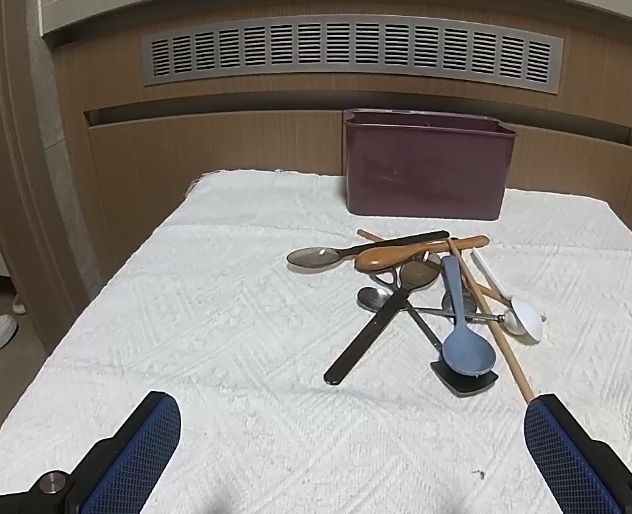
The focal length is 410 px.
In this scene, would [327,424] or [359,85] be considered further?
[359,85]

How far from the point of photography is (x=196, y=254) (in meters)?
0.389

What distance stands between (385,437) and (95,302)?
27.3 centimetres

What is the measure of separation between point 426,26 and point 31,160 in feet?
2.035

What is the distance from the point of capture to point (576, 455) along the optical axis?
6.9 centimetres

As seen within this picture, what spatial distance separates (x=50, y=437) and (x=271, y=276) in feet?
0.731

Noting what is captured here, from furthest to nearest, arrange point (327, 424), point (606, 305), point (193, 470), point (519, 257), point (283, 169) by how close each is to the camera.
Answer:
point (283, 169) > point (519, 257) > point (606, 305) > point (327, 424) > point (193, 470)

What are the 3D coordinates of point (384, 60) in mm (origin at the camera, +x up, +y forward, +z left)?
(252, 472, -83)

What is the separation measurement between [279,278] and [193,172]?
1.110ft

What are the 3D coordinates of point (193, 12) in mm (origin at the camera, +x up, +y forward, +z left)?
(342, 477, 178)

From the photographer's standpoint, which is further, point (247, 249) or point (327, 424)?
point (247, 249)

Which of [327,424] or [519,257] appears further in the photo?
[519,257]

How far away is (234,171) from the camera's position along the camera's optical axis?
1.903ft

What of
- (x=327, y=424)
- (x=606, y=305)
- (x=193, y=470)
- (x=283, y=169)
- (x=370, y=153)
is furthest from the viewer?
(x=283, y=169)

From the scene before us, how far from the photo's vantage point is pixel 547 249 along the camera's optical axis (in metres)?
0.373

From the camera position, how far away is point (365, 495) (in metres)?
0.179

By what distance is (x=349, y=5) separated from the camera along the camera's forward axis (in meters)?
0.444

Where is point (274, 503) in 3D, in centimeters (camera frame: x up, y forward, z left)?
(-12.3, 17.7, 2.4)

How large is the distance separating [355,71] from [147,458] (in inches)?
19.78

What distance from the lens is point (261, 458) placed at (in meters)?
0.200

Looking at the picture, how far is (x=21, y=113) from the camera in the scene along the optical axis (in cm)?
48.7

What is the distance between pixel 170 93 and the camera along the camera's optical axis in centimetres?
54.5

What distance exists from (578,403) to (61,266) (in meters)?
0.765
